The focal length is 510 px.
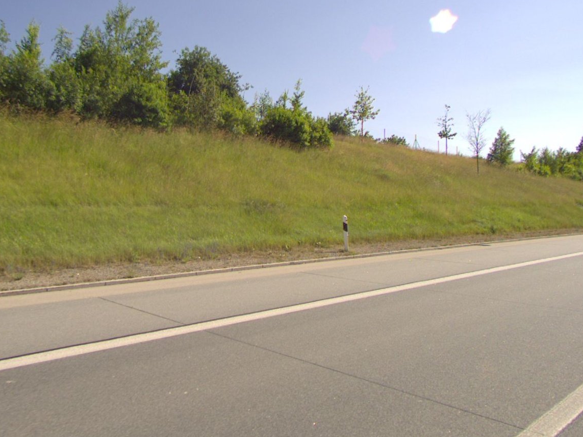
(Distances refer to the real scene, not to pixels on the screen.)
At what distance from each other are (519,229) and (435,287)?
21690 millimetres

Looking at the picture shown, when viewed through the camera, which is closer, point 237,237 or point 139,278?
point 139,278

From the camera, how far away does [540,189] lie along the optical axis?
4737 cm

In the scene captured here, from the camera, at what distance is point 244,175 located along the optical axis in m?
20.4

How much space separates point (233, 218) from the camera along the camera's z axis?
53.1 ft

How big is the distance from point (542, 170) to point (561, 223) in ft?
101

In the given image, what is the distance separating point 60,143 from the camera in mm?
16321

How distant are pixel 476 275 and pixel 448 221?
13725 millimetres

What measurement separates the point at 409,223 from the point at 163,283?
14.7 m

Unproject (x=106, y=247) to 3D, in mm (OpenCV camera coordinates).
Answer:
(-4284, 661, 11314)

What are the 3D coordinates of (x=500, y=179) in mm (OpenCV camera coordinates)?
(16027, -2949, 42238)

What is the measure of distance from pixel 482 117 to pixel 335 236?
30934 mm

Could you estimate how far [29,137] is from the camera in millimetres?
15260

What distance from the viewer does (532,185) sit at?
150 ft

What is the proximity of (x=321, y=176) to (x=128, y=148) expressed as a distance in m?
10.1

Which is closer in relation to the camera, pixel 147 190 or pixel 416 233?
pixel 147 190

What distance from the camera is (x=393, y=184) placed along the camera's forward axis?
2678 centimetres

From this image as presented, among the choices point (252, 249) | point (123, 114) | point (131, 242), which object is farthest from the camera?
point (123, 114)

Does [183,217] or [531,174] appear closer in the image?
[183,217]

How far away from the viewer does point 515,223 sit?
97.5ft

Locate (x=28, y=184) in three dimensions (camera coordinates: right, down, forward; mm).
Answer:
(-7098, -861, 12830)

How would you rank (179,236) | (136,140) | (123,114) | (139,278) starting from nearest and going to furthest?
1. (139,278)
2. (179,236)
3. (136,140)
4. (123,114)

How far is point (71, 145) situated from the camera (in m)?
16.4
